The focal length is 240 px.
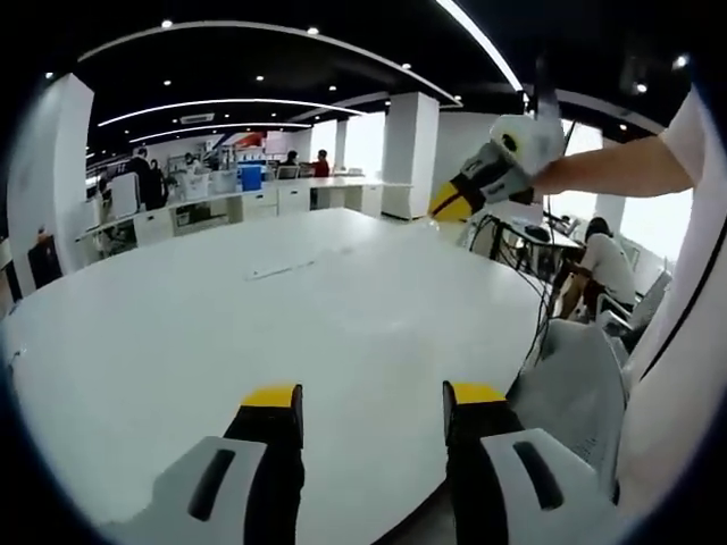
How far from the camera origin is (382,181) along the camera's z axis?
4191mm

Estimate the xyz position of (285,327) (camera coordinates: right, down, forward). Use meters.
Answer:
(-0.152, 0.097, 0.408)

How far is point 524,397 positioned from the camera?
264mm

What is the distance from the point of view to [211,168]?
4505 millimetres

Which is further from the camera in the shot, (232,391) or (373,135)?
(373,135)

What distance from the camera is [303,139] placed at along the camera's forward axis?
19.149 ft

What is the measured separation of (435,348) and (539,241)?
0.53m

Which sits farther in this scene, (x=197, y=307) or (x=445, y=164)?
(x=445, y=164)

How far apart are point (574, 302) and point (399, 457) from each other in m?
2.09

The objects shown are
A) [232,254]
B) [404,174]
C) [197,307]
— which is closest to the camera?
[197,307]

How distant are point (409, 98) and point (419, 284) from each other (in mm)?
4500

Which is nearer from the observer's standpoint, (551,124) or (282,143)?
(551,124)

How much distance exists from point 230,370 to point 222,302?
20.2 cm

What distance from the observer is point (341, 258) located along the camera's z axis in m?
0.71

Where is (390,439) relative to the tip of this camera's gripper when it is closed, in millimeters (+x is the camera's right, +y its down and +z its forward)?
(26, 147, 111)

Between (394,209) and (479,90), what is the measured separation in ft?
9.61

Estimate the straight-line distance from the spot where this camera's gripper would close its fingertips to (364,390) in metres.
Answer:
0.21

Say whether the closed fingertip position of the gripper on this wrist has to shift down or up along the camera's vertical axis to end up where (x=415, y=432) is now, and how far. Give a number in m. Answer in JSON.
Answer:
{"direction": "down", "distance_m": 0.144}

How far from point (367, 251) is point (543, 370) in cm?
61.0

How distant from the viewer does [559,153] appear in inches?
7.56

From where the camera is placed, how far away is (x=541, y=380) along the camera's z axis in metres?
0.26

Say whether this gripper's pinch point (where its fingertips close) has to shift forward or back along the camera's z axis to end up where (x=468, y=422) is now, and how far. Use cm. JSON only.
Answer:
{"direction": "back", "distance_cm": 5.7}

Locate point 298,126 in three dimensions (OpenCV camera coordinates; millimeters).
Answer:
(-2086, -4254, 5811)

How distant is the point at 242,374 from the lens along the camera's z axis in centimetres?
29.8

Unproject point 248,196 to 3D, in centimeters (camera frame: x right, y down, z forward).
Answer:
(-122.2, -76.6, 210.6)

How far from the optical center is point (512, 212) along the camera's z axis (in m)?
0.82

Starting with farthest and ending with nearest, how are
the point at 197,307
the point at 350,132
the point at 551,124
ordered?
the point at 350,132
the point at 197,307
the point at 551,124
